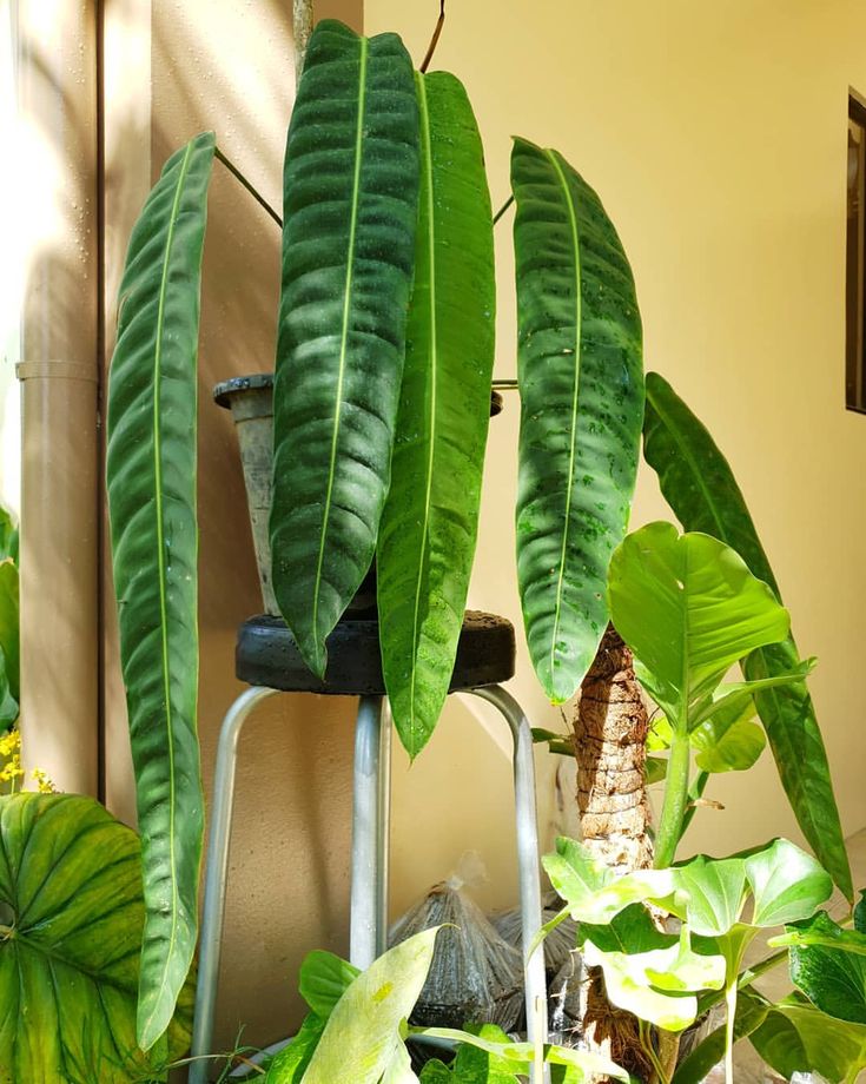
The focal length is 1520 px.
- real distance the potted plant near (404, 445) to the plastic bag of soil near (463, 963): 82 centimetres
- closer: pixel (46, 751) or the potted plant near (404, 445): the potted plant near (404, 445)
- pixel (467, 336) observed depth: 141 centimetres
- measured depth of the plastic bag of soil near (463, 963): 192 centimetres
- measured depth of pixel (490, 646): 157 centimetres
- distance between pixel (490, 646) and pixel (46, 751): 61 centimetres
- pixel (256, 244) distance from pixel (467, 336): 61 centimetres
